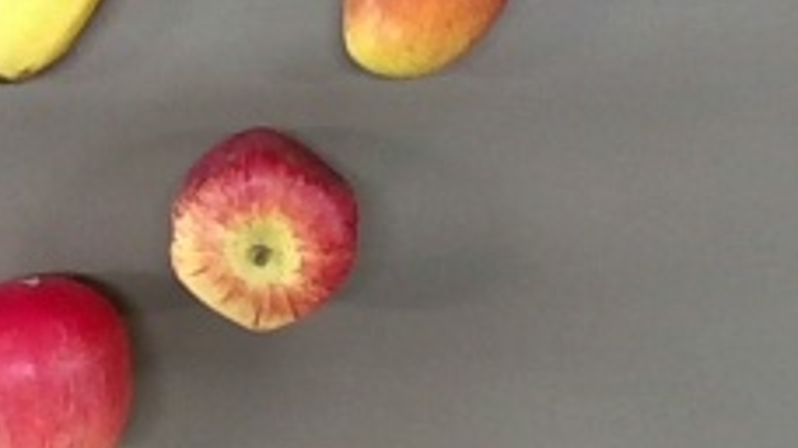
Is the fruit located at [260, 211] too wide for a parallel gripper with a 9.9 cm stroke?
A. No
B. Yes
Answer:
A. No
Toward which side of the image, left or right, must the pomegranate move to be horizontally centred?
A. left
B. right
Answer:
B. right
To reach the pomegranate, which way would the fruit located at [260, 211] need to slide across the image, right or left?
A. right
B. left
Answer:
B. left
Please state whether the fruit located at [260, 211] is down or up from the pomegranate in the image frame.
A. down
B. up
Answer:
B. up
